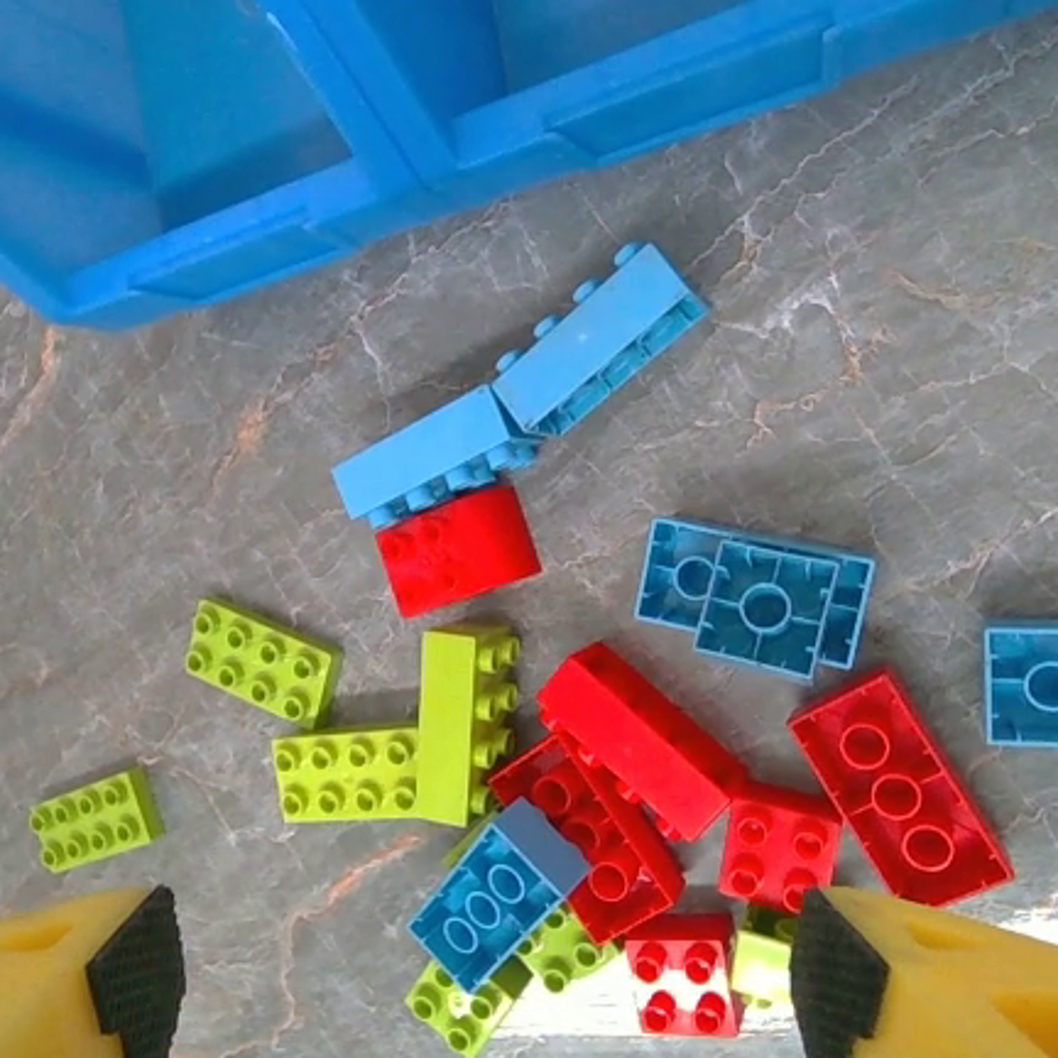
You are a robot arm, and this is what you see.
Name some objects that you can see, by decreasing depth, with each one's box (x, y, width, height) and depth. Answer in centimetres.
- lime green toy brick: [29, 767, 135, 105]; 40.7 cm
- lime green toy brick: [186, 600, 154, 127]; 36.6 cm
- lime green toy brick: [272, 725, 147, 98]; 34.7 cm
- lime green toy brick: [407, 958, 124, 100]; 33.2 cm
- lime green toy brick: [517, 906, 103, 88]; 32.5 cm
- red toy brick: [377, 485, 164, 132]; 31.8 cm
- lime green toy brick: [419, 625, 103, 200]; 30.8 cm
- red toy brick: [487, 737, 196, 206]; 30.3 cm
- blue toy brick: [333, 385, 203, 144]; 30.2 cm
- red toy brick: [625, 914, 120, 124]; 30.0 cm
- blue toy brick: [409, 801, 179, 191]; 29.4 cm
- blue toy brick: [637, 519, 95, 113]; 29.3 cm
- red toy brick: [536, 642, 211, 198]; 28.8 cm
- red toy brick: [718, 781, 122, 133]; 28.3 cm
- blue toy brick: [492, 245, 216, 191]; 27.8 cm
- lime green toy brick: [730, 906, 66, 101]; 27.5 cm
- red toy brick: [789, 669, 225, 237]; 27.1 cm
- blue toy brick: [696, 541, 144, 140]; 26.2 cm

